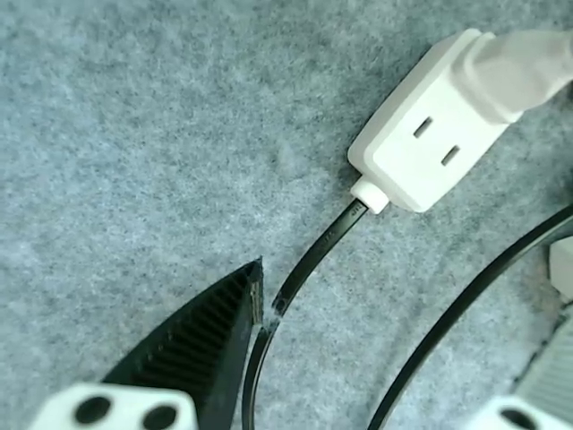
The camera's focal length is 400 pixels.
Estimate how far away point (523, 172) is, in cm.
14.4
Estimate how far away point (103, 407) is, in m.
0.07
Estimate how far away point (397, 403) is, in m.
0.15
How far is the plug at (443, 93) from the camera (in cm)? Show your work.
Actual size ≈ 3.2 cm
Opposite edges: (417, 64), (491, 145)
Apparent size = √((491 − 417)² + (145 − 64)²) = 110 px
Depth = focal length × actual size ÷ apparent size = 400 × 3.2 ÷ 110 = 11.6 cm
